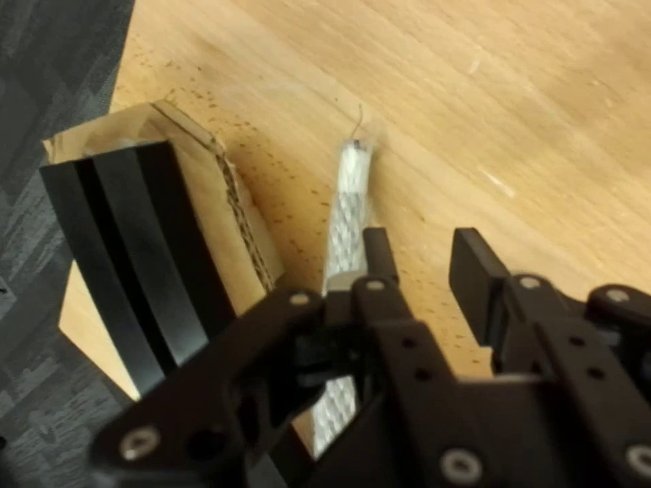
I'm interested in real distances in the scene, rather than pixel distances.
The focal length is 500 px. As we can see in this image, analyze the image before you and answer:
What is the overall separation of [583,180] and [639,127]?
0.083 feet

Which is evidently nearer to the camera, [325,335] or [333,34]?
[325,335]

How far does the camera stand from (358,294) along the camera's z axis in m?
0.122

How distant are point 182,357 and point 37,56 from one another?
1.577 meters

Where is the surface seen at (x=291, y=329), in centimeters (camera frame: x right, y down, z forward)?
(-0.7, 1.9, 10.9)

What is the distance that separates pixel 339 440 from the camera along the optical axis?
81 millimetres

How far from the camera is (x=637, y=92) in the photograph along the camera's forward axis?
17.0cm

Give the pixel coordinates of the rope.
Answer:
(348, 224)

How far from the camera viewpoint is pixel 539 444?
79 mm

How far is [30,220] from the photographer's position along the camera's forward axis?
1745mm

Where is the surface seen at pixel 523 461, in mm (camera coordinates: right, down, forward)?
(31, 34, 76)

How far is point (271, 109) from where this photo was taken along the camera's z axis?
0.250 meters

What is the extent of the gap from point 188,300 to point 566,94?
16.5 cm

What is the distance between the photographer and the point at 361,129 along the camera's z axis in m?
0.227

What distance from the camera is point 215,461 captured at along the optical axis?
0.276ft

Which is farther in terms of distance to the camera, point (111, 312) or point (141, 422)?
point (111, 312)

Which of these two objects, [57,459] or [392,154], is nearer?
[392,154]

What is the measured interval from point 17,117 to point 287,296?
181.8 centimetres

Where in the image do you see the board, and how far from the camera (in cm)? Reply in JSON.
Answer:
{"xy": [137, 250], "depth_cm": 20.9}
